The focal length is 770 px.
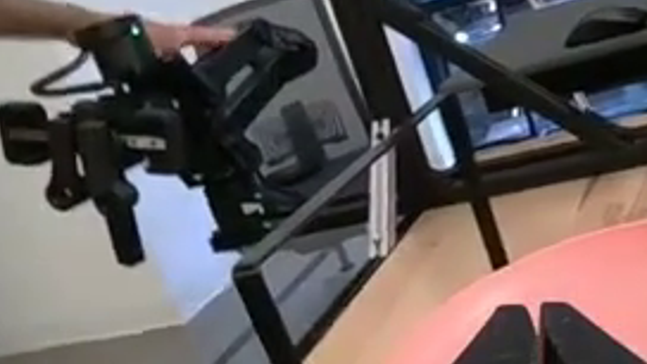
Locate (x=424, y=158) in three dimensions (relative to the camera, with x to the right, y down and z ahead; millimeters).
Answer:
(112, -26, 840)

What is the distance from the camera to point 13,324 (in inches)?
143.24

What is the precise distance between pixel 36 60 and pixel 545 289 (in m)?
3.002

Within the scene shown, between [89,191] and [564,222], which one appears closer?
[564,222]

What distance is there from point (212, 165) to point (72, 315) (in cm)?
277.6

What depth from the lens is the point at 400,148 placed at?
33.20 inches

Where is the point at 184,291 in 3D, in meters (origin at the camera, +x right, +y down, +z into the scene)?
(-0.545, 0.446, 3.275)

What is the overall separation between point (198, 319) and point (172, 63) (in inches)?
98.73

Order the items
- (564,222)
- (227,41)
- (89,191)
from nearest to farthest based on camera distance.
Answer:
(564,222) → (89,191) → (227,41)

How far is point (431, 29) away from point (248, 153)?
0.283 m

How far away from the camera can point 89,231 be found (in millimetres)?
3303

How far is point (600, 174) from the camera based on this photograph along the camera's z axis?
0.748 metres

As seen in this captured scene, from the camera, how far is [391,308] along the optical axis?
2.071 ft

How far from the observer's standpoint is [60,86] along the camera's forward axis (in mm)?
865

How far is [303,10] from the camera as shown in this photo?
251.0cm

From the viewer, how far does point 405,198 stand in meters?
0.850

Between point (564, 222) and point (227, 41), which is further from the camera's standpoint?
point (227, 41)

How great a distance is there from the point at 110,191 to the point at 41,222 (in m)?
2.763

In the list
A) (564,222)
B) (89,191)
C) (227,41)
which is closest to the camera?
(564,222)

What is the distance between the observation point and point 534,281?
15.25 inches

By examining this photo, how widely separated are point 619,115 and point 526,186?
0.632ft

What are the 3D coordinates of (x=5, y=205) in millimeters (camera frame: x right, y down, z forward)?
(-1266, 101, 3420)
